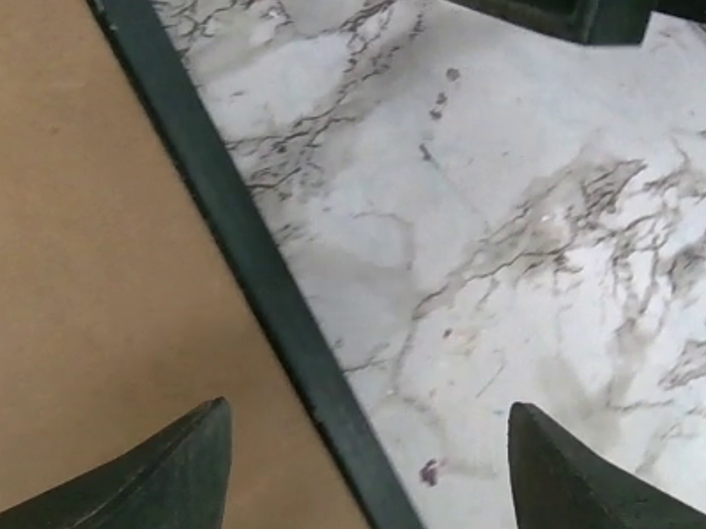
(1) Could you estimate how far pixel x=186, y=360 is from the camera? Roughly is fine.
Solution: 23 cm.
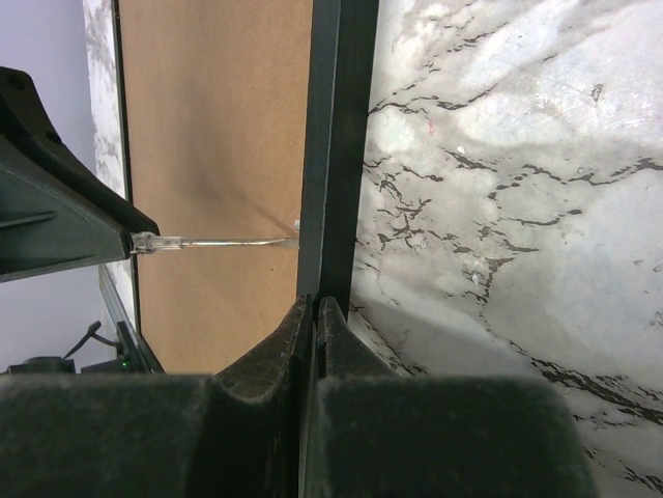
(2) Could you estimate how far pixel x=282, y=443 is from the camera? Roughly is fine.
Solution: 6 cm.
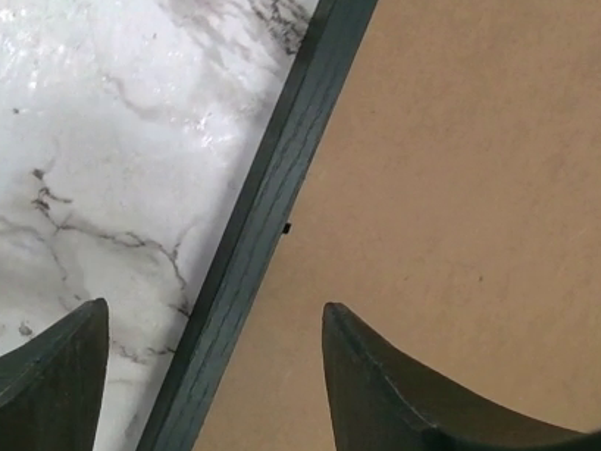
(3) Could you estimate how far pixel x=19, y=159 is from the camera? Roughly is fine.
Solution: 18 cm.
